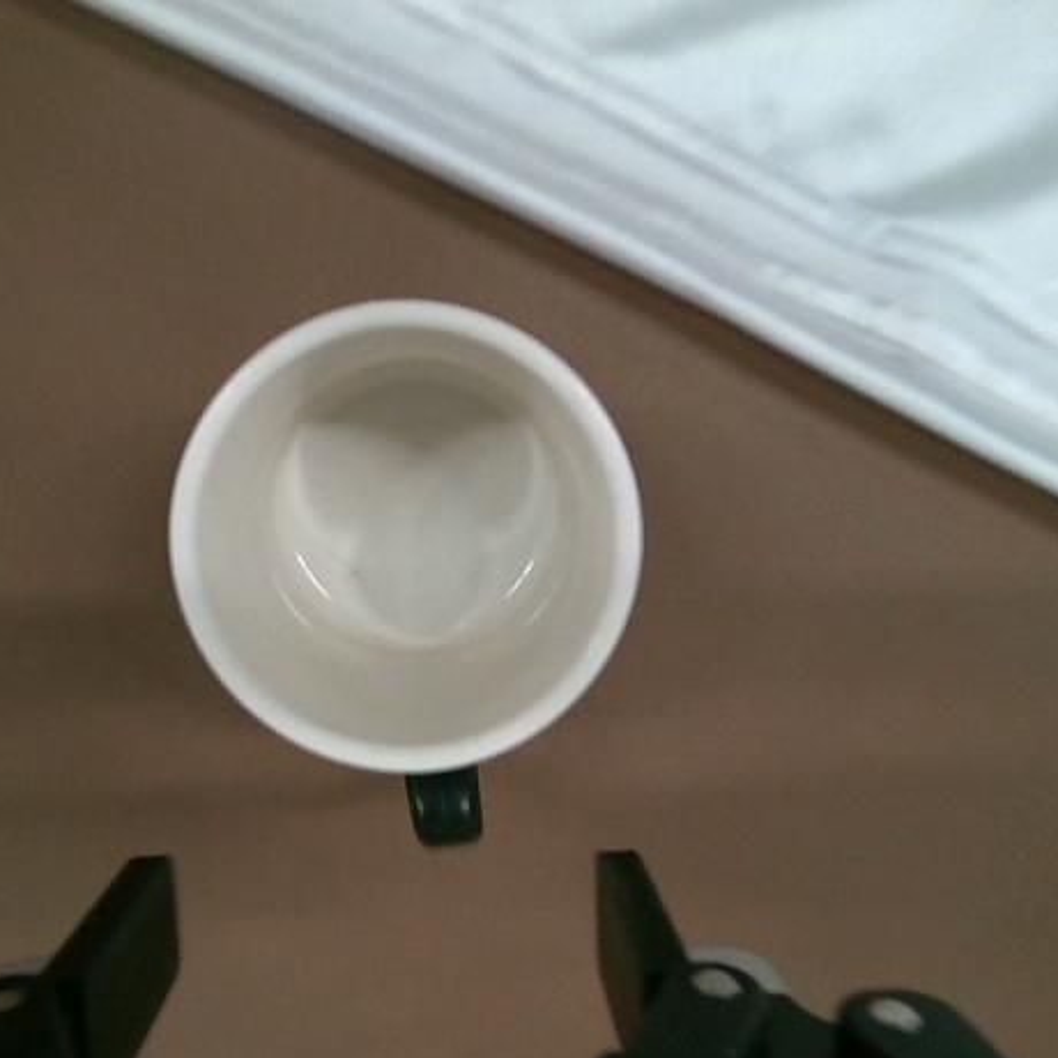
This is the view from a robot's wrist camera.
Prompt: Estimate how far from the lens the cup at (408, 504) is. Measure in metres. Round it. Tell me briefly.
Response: The cup at (408, 504) is at a depth of 0.24 metres.

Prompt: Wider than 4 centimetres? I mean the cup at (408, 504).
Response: yes

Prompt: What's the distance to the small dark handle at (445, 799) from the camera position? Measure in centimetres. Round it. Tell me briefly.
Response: The small dark handle at (445, 799) is at a depth of 24 centimetres.

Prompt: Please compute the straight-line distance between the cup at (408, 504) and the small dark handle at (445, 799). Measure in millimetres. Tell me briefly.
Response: Going straight from the cup at (408, 504) to the small dark handle at (445, 799) covers 81 millimetres.

